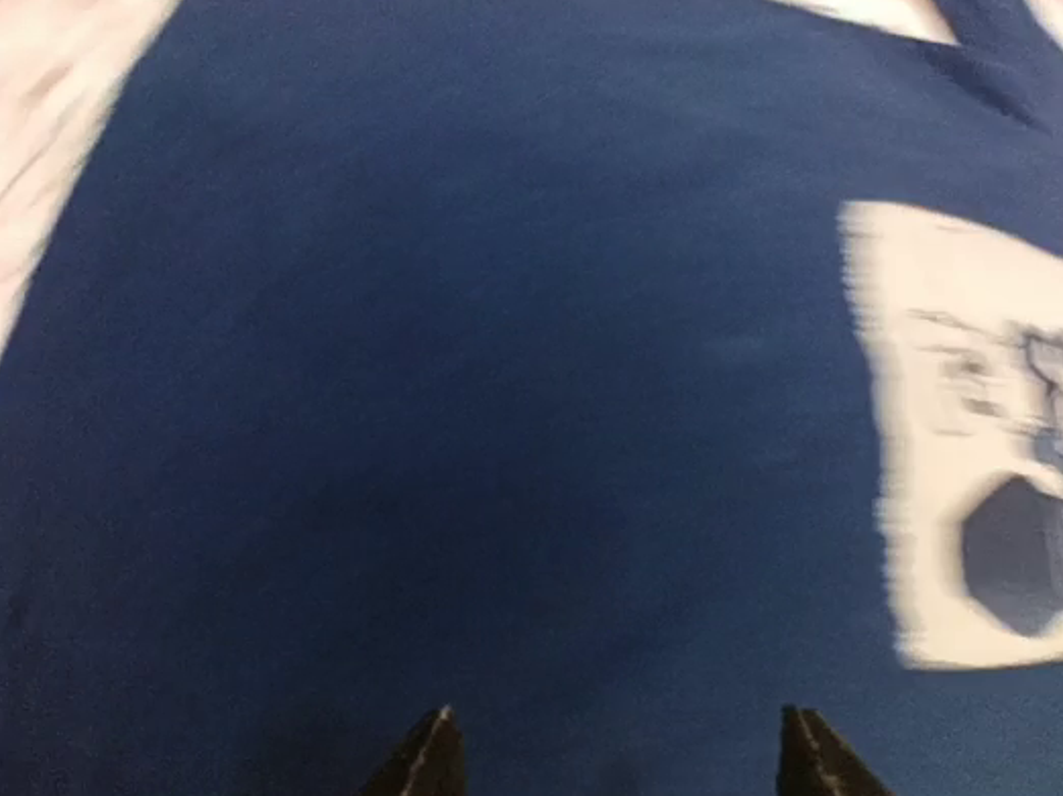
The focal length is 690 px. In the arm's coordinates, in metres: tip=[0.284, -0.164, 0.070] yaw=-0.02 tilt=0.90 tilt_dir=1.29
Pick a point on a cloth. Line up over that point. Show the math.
Cloth: pixel (438, 371)
Going straight down, the gripper lands at: (540, 718)
Error right in the image ≈ -0.030 m
Error up in the image ≈ 0.085 m
Image right, in the arm's axes = (cos(yaw), sin(yaw)) = (cos(-0.02), sin(-0.02)) = (1.000, -0.020)
Image up, in the arm's axes = (-sin(yaw), cos(yaw)) = (0.020, 1.000)
Move = error right × image right + error up × image up = -0.030 × (1.000, -0.020) + 0.085 × (0.020, 1.000) = (-0.028, 0.086) m
Target = tip + move = (0.284, -0.164) + (-0.028, 0.086) = (0.256, -0.078) m
Length of the move = √((-0.028)² + 0.086²) = 0.090 m
Already lined up (within 0.02 m)? 0.090 ≥ 0.02, so no
